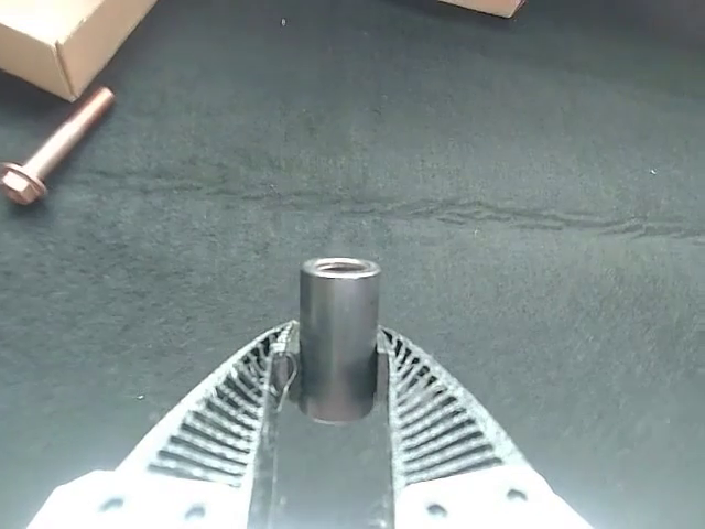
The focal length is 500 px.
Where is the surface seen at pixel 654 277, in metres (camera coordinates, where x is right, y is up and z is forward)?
(0.201, -0.009, 0.347)

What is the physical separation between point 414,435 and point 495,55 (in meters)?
0.369

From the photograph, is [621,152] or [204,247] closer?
[204,247]

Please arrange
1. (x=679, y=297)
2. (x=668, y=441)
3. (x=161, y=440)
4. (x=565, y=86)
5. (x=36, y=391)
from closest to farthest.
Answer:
(x=161, y=440) < (x=36, y=391) < (x=668, y=441) < (x=679, y=297) < (x=565, y=86)

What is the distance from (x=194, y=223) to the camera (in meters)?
0.260

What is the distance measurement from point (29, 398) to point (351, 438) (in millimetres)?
141

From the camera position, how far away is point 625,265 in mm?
343

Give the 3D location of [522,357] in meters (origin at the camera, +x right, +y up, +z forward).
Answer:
(0.091, -0.054, 0.289)

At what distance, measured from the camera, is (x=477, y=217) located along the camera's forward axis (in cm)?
32.0

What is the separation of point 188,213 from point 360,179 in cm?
10.3

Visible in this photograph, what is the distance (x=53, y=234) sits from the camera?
236 millimetres

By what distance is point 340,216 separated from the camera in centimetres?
28.9

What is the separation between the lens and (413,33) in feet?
1.221

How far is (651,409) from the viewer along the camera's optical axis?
0.302 metres

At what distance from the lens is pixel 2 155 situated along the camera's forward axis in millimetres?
243

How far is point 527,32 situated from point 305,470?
1.241 feet

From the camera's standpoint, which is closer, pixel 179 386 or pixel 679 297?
pixel 179 386

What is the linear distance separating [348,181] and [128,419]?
0.172m

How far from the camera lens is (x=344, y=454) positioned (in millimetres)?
237

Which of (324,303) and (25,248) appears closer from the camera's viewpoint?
(324,303)

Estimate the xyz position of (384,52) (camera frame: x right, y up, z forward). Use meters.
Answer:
(0.014, 0.151, 0.354)

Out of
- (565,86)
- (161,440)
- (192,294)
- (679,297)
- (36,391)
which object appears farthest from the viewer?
(565,86)

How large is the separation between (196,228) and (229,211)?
2.0 centimetres
